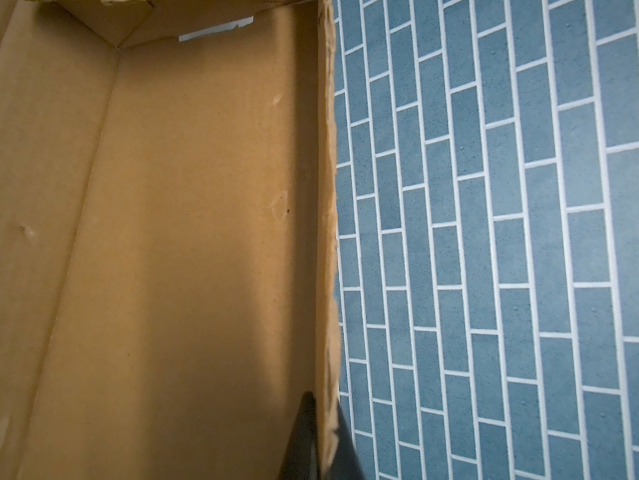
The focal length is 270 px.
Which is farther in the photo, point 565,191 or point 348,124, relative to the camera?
point 348,124

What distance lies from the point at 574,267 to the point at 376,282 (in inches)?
10.47

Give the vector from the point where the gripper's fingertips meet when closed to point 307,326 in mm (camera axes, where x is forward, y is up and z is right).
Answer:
(26, 18, -3)

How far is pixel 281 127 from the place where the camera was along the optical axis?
0.140 m

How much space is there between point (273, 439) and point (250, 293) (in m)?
0.059

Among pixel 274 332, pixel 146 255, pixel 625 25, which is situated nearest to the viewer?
pixel 274 332

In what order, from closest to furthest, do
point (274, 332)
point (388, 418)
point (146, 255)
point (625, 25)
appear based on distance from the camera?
point (274, 332)
point (146, 255)
point (625, 25)
point (388, 418)

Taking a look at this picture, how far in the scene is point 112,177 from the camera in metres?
0.165

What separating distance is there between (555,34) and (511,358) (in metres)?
0.415

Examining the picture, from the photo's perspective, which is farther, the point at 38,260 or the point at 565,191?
the point at 565,191

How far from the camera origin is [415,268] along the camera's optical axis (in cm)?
45.0

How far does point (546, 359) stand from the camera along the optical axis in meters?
0.369

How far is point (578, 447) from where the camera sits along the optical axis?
1.152ft

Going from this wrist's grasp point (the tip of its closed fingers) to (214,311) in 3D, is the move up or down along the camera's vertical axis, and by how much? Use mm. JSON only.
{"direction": "up", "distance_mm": 22}

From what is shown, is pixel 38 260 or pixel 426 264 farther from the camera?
pixel 426 264

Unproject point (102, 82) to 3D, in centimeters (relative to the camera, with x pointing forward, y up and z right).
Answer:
(17.9, 9.6, -14.2)

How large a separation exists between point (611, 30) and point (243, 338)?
1.750 ft

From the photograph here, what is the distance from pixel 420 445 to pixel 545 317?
273 millimetres

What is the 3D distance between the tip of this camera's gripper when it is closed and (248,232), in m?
0.077

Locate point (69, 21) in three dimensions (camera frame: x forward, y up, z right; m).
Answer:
(0.167, 0.123, -0.150)

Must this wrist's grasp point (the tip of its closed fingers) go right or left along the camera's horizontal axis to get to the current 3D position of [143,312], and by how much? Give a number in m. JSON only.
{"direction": "left", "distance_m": 0.089}

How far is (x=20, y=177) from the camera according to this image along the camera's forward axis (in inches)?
5.66

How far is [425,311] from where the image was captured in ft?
1.447

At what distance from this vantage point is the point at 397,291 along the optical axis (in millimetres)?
463

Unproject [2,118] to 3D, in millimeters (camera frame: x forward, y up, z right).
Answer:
(140, 58, -163)

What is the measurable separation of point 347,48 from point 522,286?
472 mm

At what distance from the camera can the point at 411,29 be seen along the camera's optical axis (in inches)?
18.08
